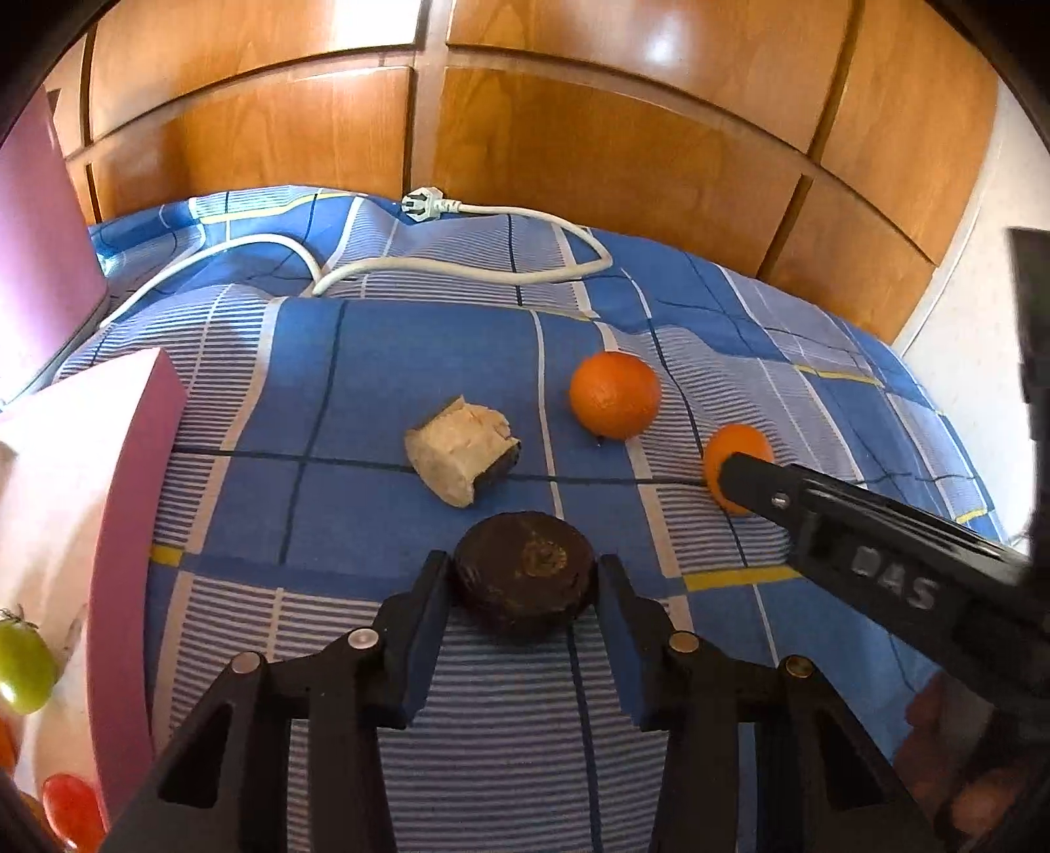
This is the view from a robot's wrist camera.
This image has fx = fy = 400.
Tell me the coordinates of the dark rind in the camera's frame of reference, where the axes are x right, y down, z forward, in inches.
(-0.3, 0.1, 5.3)
